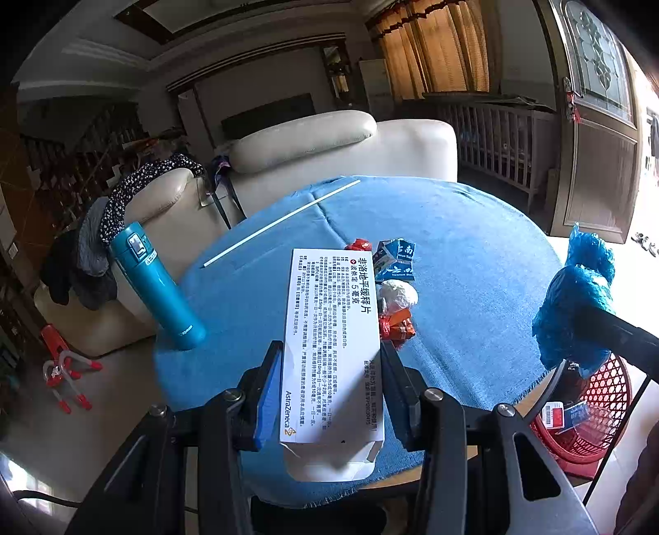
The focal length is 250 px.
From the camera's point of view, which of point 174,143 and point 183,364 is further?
point 174,143

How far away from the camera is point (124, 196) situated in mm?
678

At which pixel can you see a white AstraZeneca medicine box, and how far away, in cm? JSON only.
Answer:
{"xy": [332, 342], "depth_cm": 11.3}

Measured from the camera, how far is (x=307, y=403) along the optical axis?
3.86 inches

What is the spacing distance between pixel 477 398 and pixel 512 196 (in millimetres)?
2138

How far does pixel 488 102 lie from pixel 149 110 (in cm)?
529.2

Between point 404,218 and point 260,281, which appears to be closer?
point 260,281

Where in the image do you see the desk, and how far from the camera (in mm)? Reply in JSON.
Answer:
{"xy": [474, 255], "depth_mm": 400}

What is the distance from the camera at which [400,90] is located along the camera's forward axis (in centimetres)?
329.7

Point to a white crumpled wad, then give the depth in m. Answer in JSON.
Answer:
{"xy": [398, 294], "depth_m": 0.324}

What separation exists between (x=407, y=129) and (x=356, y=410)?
0.991m

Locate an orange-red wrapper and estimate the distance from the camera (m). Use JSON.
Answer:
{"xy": [399, 329], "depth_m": 0.299}

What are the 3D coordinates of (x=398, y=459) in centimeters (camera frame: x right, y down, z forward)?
(6.7, 17.4, 19.7)

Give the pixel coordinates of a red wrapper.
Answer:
[359,246]

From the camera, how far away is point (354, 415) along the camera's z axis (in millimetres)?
97

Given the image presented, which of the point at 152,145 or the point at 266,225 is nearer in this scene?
the point at 266,225

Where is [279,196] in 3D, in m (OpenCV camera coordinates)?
(-0.176, -0.308, 0.851)

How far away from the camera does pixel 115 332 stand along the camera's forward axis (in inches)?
45.43

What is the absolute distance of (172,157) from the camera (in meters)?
0.789

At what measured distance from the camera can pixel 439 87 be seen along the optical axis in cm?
242.7

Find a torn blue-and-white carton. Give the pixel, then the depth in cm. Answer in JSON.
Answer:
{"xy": [396, 259], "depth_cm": 41.4}

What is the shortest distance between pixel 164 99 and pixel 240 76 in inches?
59.25

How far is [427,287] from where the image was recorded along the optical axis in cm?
37.2
